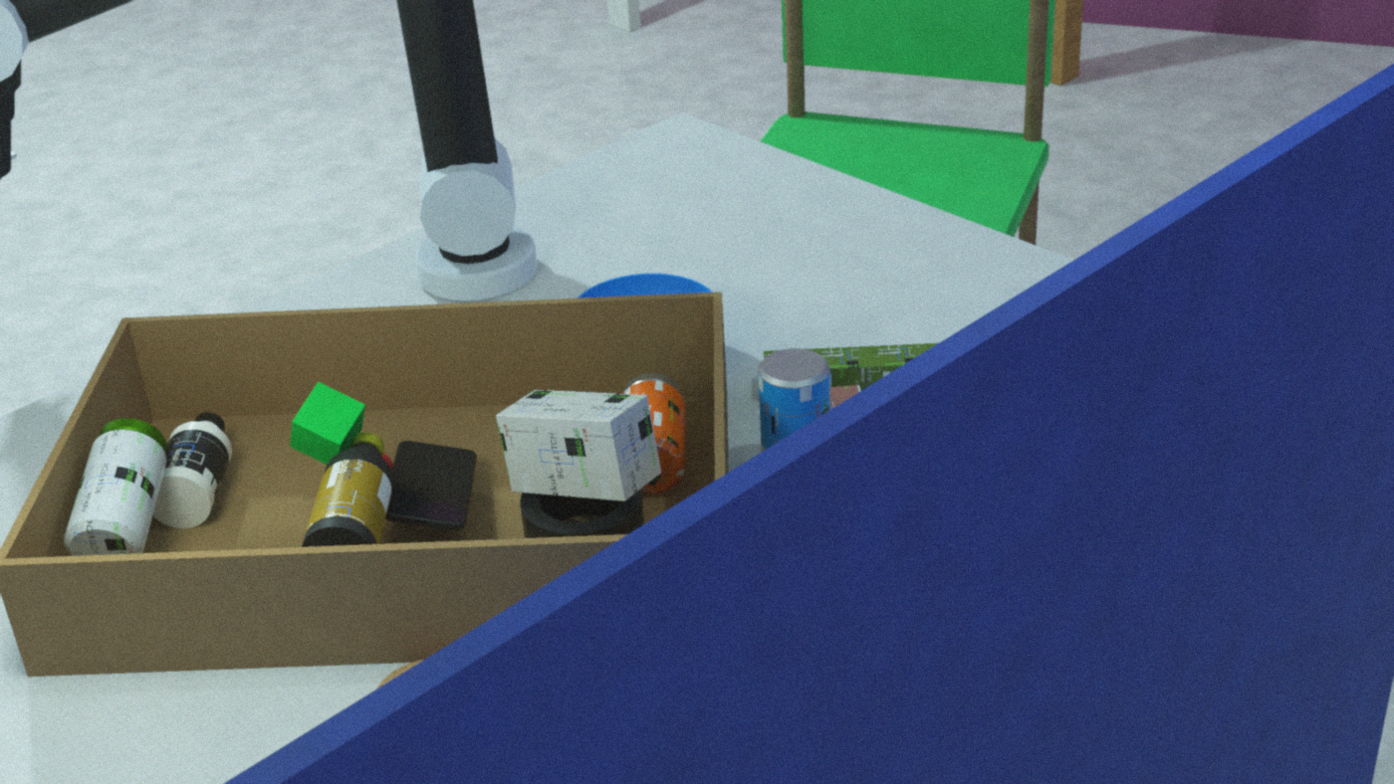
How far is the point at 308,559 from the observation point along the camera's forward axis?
1492 mm

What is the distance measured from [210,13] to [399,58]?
0.660 meters

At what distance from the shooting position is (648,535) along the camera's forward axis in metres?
1.005

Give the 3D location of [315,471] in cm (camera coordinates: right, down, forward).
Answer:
(-37.4, 7.7, 179.4)

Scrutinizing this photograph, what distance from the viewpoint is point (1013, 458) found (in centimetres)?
123.7

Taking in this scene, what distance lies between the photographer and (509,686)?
0.950 metres

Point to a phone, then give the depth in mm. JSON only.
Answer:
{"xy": [431, 486], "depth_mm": 1687}

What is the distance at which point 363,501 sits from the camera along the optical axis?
1.558m

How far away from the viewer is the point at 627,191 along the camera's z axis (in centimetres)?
228.2

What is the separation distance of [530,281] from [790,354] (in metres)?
0.493

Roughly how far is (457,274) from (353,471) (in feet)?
1.660

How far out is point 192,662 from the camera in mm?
1552

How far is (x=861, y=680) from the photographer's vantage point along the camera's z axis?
1202mm

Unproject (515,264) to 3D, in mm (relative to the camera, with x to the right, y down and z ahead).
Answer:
(-205, -144, 2067)

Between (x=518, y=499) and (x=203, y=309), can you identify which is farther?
(x=203, y=309)

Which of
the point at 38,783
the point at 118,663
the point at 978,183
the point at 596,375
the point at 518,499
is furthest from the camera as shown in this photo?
the point at 978,183

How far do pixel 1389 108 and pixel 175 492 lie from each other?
111.1cm

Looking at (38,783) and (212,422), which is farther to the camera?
(212,422)
